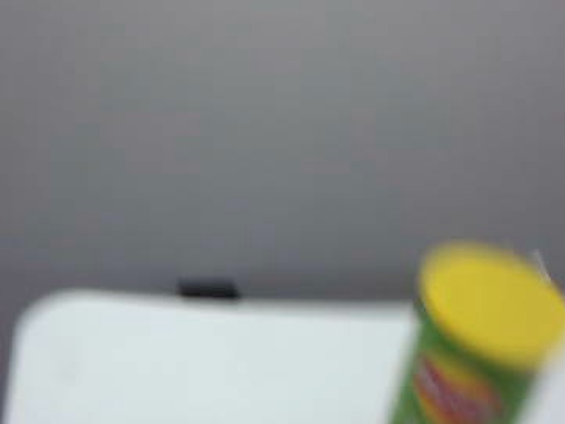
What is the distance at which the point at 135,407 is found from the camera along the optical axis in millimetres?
525

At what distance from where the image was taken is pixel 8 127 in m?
0.84

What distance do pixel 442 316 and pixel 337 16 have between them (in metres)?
0.55

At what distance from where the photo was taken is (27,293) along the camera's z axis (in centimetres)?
100.5

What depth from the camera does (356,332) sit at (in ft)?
2.04

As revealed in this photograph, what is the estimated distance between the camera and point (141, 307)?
609 mm

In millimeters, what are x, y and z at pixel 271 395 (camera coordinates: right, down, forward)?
(-9, 142, 554)

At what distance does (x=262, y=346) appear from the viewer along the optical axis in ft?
1.94

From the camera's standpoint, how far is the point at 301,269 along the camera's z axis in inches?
41.71

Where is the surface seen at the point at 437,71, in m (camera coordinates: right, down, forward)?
(0.192, -0.175, 0.886)

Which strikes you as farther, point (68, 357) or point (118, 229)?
point (118, 229)

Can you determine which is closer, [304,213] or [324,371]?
[324,371]

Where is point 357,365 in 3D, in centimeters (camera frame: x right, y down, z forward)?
(6.2, 12.7, 59.2)

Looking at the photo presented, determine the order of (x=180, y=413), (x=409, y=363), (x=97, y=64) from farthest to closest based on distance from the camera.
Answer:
(x=97, y=64)
(x=180, y=413)
(x=409, y=363)

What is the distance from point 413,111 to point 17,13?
489 mm

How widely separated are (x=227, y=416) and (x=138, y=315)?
0.13m

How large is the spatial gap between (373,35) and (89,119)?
35.4 centimetres

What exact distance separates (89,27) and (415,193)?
0.49 meters

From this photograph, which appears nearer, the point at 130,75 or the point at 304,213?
the point at 130,75

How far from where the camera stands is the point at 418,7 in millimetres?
828

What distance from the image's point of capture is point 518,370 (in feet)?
1.07

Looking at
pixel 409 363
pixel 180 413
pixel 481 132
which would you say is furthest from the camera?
pixel 481 132

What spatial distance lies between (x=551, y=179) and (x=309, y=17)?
44.5cm
